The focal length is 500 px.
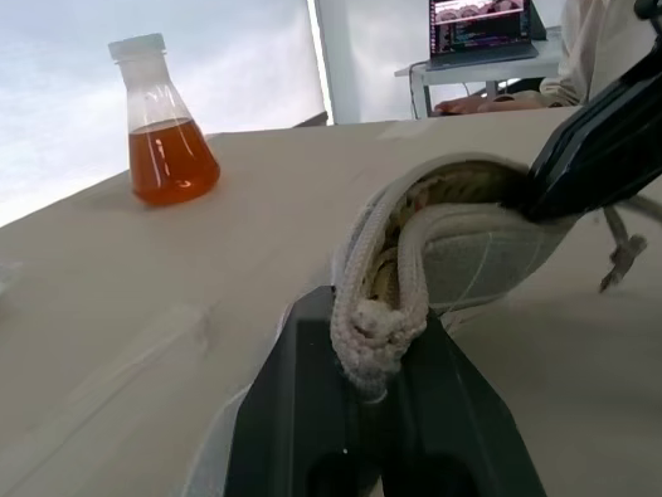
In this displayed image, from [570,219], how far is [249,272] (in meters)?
0.227

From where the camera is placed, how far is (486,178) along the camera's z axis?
0.470 feet

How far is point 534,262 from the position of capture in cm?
17.1

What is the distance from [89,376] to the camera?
10.33 inches

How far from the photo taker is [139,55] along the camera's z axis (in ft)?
1.622

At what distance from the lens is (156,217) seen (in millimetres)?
511

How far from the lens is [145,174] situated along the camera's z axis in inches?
21.17

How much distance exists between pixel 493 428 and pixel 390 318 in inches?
0.73

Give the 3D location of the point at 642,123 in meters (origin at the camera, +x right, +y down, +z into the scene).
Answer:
(0.094, -0.038, 0.155)

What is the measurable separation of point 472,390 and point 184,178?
521mm

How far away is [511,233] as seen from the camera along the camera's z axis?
0.148 m

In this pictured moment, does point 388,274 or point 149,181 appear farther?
point 149,181

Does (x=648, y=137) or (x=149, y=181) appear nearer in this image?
(x=648, y=137)

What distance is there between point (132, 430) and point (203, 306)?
0.346ft

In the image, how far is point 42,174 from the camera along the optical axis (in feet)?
2.565

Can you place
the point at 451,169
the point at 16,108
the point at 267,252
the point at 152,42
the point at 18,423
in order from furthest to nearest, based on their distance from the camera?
the point at 16,108, the point at 152,42, the point at 267,252, the point at 18,423, the point at 451,169

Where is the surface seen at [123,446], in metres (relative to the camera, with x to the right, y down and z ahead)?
(-0.091, 0.087, 0.211)

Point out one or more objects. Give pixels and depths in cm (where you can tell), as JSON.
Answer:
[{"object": "laptop", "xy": [481, 18]}, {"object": "person", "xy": [607, 13], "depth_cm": 91.8}]
